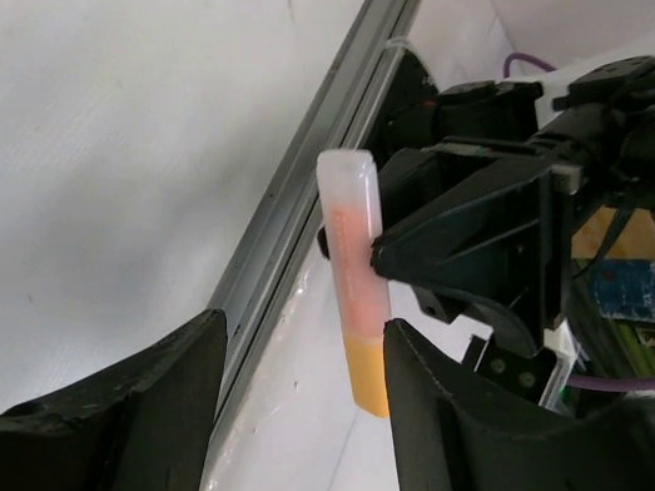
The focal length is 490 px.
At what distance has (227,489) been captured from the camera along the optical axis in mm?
374

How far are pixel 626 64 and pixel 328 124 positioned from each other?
241 millimetres

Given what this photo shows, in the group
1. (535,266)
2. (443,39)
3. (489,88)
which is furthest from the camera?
(443,39)

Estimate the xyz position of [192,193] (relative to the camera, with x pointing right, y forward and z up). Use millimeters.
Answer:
(-99, 361, 38)

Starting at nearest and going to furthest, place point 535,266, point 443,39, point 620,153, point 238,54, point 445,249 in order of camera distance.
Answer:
point 445,249 < point 535,266 < point 620,153 < point 238,54 < point 443,39

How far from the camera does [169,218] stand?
347 mm

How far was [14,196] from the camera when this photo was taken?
0.911 ft

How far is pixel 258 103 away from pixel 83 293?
0.202 metres

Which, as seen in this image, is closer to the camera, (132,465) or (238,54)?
(132,465)

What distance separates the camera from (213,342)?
0.134 m

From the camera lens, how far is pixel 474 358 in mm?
298

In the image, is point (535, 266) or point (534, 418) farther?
point (535, 266)

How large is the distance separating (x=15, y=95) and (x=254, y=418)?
280 millimetres

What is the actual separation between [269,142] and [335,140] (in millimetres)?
82

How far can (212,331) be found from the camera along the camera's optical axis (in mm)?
132

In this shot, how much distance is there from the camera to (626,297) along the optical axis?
3.384 m

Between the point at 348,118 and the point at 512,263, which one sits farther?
the point at 348,118

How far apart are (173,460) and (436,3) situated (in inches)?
23.62

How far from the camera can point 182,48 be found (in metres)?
0.355

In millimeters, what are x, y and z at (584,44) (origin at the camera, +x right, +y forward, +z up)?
(346, 675, 271)

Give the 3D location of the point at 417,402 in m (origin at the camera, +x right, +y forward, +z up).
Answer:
(0.018, 0.095, -0.031)

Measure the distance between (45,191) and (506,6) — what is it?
2.067ft

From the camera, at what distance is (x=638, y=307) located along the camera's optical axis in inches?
132.58
